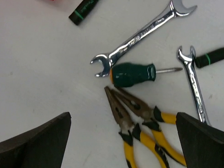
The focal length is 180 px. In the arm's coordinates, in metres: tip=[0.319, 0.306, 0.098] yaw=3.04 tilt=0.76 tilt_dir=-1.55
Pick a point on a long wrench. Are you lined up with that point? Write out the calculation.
Long wrench: pixel (143, 28)
Where the gripper would land, going straight down: (132, 98)
Error right in the image ≈ 0.016 m
Error up in the image ≈ 0.097 m
Image right, in the arm's axes = (cos(yaw), sin(yaw)) = (cos(3.04), sin(3.04)) = (-0.995, 0.101)
Image up, in the arm's axes = (-sin(yaw), cos(yaw)) = (-0.101, -0.995)
Move = error right × image right + error up × image up = 0.016 × (-0.995, 0.101) + 0.097 × (-0.101, -0.995) = (-0.026, -0.095) m
Goal = tip + move = (0.319, 0.306) + (-0.026, -0.095) = (0.293, 0.211) m
Length of the move = √((-0.026)² + (-0.095)²) = 0.098 m
Lined up (within 0.02 m)? 0.098 ≥ 0.02, so no
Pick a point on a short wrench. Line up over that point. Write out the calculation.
Short wrench: pixel (194, 90)
Where the gripper would land, going straight down: (132, 98)
Error right in the image ≈ 0.088 m
Error up in the image ≈ 0.011 m
Image right, in the arm's axes = (cos(yaw), sin(yaw)) = (cos(3.04), sin(3.04)) = (-0.995, 0.101)
Image up, in the arm's axes = (-sin(yaw), cos(yaw)) = (-0.101, -0.995)
Move = error right × image right + error up × image up = 0.088 × (-0.995, 0.101) + 0.011 × (-0.101, -0.995) = (-0.089, -0.002) m
Goal = tip + move = (0.319, 0.306) + (-0.089, -0.002) = (0.230, 0.304) m
Length of the move = √((-0.089)² + (-0.002)²) = 0.089 m
Lined up before moving (within 0.02 m)? 0.089 ≥ 0.02, so no
